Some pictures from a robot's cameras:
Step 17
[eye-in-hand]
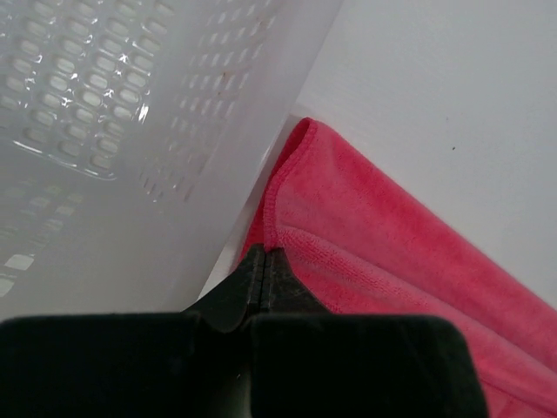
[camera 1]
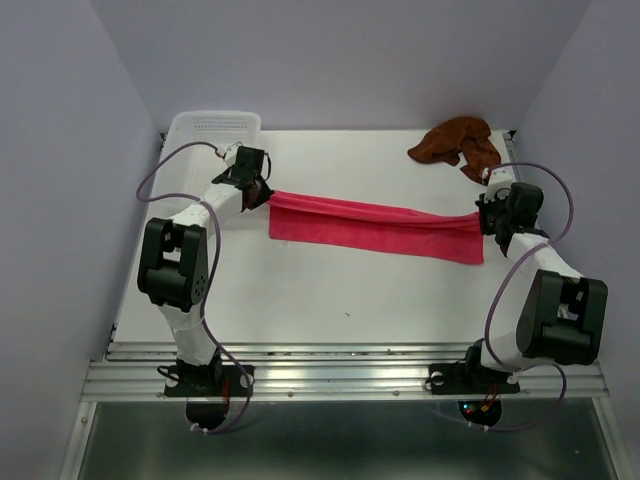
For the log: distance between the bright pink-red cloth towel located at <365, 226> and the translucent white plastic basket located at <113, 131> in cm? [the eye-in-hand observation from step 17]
16.5
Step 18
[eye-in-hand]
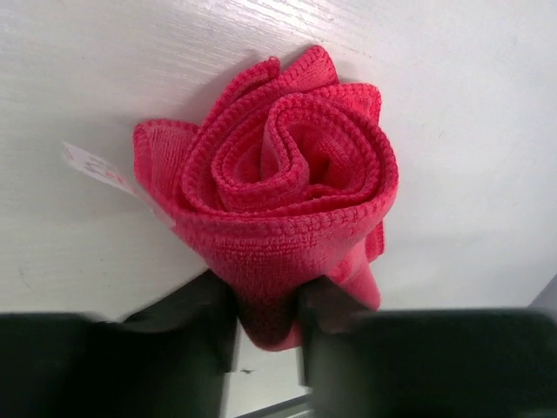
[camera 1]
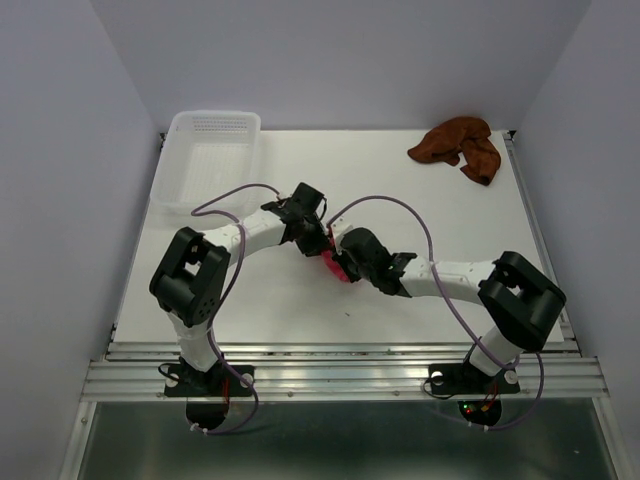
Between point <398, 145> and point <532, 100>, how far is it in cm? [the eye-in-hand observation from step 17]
12.2
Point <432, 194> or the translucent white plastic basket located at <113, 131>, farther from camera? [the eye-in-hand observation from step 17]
point <432, 194>
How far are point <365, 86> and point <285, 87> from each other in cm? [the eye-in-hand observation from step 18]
4.5
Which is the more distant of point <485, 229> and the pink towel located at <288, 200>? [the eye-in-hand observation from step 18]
point <485, 229>
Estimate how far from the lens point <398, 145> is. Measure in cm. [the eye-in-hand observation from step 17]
23.2
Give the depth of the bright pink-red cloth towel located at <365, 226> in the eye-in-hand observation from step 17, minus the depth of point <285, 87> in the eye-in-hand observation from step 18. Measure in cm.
10.0
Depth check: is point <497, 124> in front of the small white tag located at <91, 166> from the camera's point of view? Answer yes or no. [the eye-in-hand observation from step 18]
No.
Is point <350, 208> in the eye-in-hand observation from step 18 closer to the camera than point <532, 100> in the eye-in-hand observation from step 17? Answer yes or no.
Yes.
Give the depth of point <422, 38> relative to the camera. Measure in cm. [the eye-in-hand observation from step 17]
22.1
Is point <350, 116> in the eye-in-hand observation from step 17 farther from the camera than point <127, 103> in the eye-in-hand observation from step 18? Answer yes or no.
Yes.
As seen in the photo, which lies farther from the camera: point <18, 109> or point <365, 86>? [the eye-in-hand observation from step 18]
point <365, 86>
